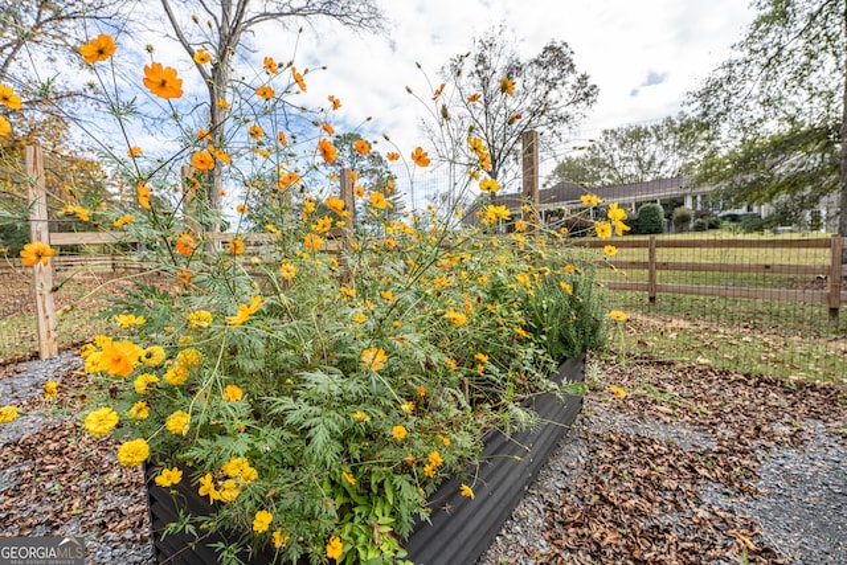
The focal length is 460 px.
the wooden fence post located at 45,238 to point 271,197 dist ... 11.0 feet.
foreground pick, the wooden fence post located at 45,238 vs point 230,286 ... Point 230,286.
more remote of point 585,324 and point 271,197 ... Point 585,324.
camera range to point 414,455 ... 6.0 feet.
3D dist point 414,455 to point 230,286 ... 3.2 feet.
